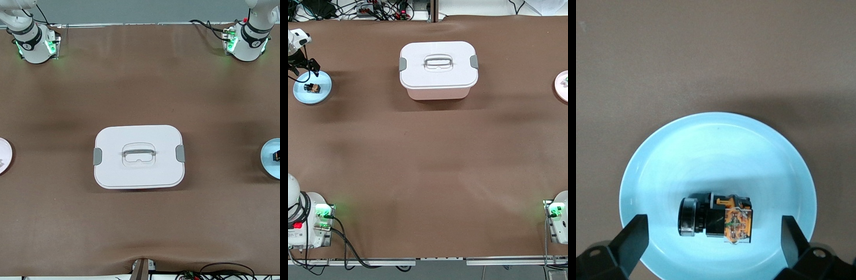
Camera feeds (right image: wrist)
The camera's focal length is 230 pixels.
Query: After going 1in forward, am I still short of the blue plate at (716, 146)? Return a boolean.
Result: true
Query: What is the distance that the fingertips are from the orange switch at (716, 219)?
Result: My estimate: 3.8cm.
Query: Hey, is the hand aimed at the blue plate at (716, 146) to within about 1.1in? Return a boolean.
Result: false
